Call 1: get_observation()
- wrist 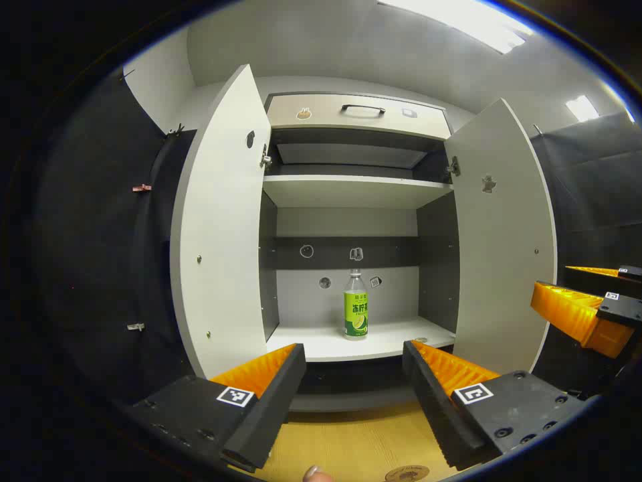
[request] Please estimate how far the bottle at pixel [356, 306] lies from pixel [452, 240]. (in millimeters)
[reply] 324 millimeters
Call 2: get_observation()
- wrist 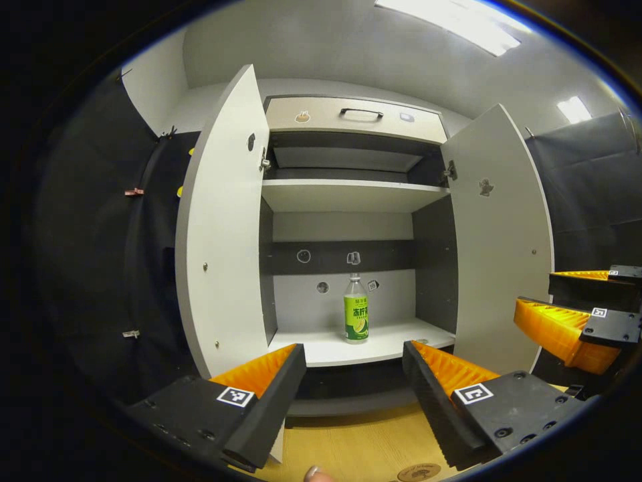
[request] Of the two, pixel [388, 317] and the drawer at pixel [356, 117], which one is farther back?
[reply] pixel [388, 317]
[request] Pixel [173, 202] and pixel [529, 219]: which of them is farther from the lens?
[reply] pixel [173, 202]
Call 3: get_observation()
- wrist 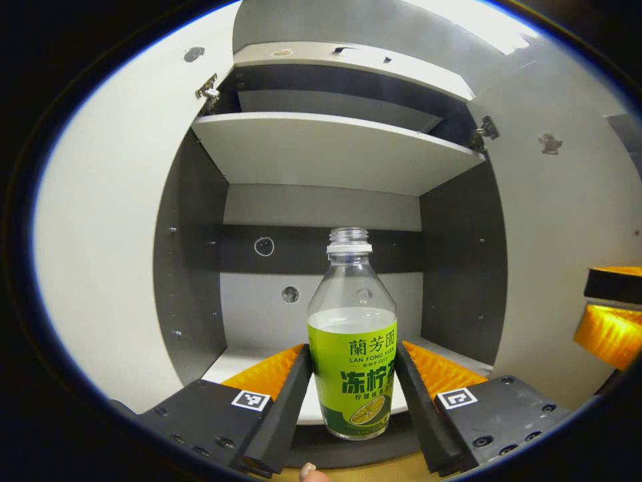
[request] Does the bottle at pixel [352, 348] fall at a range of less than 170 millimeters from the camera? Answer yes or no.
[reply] yes
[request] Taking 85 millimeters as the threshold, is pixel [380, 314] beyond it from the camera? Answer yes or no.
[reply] yes
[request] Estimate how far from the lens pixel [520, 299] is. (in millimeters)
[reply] 196 millimeters
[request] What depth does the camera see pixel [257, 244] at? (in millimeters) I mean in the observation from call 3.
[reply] 462 millimeters
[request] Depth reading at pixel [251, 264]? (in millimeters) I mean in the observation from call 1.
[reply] 396 millimeters
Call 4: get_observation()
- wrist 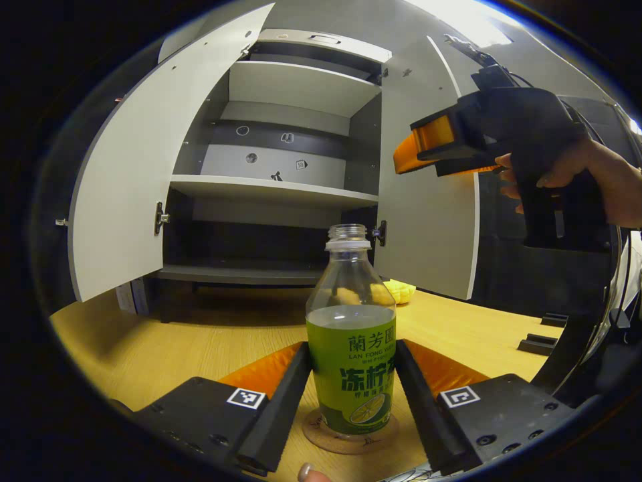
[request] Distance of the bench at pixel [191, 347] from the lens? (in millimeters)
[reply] 284 millimeters
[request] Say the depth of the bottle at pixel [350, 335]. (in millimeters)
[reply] 106 millimeters
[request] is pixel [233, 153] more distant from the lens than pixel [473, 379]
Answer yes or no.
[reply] yes
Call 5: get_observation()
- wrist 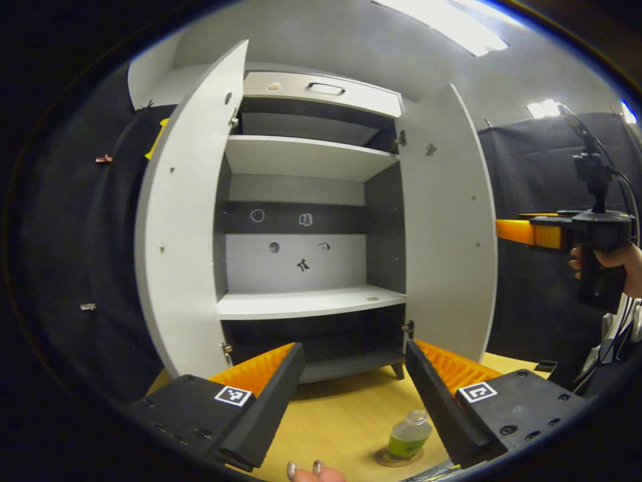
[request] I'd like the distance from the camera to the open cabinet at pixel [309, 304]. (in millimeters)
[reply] 518 millimeters
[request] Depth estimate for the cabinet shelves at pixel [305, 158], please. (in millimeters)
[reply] 594 millimeters
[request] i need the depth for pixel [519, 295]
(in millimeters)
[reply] 728 millimeters
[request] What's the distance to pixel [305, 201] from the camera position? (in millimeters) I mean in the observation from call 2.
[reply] 611 millimeters
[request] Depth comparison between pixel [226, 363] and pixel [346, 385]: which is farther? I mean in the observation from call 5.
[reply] pixel [346, 385]
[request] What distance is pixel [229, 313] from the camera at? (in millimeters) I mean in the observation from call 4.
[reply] 471 millimeters
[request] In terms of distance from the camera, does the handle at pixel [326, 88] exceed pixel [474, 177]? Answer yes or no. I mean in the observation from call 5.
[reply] yes
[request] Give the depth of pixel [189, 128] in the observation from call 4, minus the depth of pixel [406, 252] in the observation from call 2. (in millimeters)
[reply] -359 millimeters
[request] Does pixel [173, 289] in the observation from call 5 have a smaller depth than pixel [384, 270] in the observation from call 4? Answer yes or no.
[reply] yes
